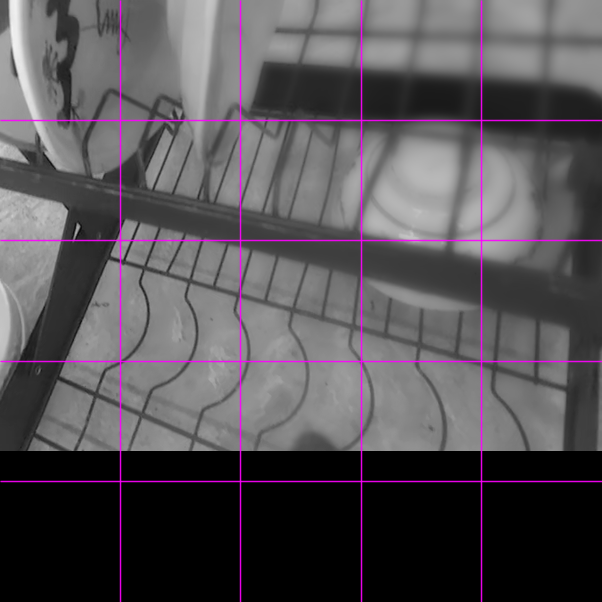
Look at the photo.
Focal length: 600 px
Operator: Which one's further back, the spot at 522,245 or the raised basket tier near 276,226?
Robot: the spot at 522,245
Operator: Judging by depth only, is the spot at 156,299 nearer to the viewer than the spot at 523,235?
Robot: nope
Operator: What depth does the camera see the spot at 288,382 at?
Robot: ~42.2 cm
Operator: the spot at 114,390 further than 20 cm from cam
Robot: yep
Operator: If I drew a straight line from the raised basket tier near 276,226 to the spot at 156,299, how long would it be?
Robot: ~28.6 cm
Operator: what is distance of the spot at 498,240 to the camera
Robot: ~38.7 cm
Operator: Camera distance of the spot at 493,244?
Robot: ~38.7 cm
